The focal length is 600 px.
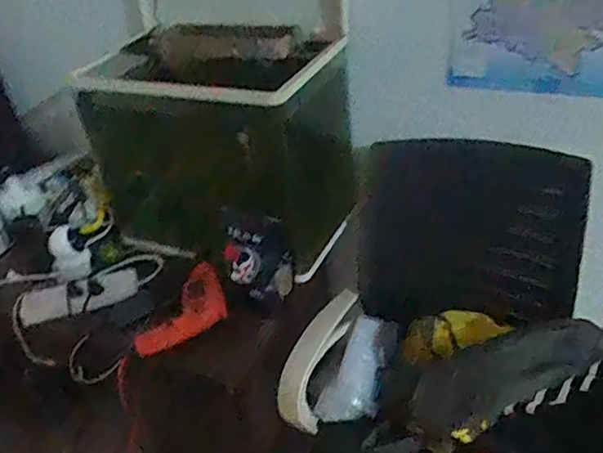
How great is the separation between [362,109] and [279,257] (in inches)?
13.06

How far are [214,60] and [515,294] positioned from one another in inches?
33.33

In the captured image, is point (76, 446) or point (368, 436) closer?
point (368, 436)

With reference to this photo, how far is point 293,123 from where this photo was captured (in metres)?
1.080

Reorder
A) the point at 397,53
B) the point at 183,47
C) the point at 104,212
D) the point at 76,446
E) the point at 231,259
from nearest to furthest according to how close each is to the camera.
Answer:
1. the point at 397,53
2. the point at 231,259
3. the point at 183,47
4. the point at 104,212
5. the point at 76,446

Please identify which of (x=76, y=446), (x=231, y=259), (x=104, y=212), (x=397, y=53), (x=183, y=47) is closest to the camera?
(x=397, y=53)

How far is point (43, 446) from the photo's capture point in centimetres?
165.9

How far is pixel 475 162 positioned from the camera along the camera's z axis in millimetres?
1140

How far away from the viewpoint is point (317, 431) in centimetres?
130.0

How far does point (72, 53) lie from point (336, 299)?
95.0cm

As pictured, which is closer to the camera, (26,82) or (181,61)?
(181,61)

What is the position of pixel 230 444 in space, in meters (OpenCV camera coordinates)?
(-0.165, 0.509, 1.394)

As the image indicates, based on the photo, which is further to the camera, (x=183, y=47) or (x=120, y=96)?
(x=183, y=47)

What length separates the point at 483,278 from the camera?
4.389 feet

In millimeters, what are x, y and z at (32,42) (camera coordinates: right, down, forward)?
(-718, -491, 1591)

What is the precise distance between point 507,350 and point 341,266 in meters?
0.418

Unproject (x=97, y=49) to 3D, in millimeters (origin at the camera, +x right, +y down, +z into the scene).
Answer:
(-525, -455, 1536)

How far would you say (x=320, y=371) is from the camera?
4.219 feet

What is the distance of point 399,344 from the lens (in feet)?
4.416

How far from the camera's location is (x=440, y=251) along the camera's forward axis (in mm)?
1336

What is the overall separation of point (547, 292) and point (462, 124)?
0.498 metres

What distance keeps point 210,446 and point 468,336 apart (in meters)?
0.650

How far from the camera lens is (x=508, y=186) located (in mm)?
1136
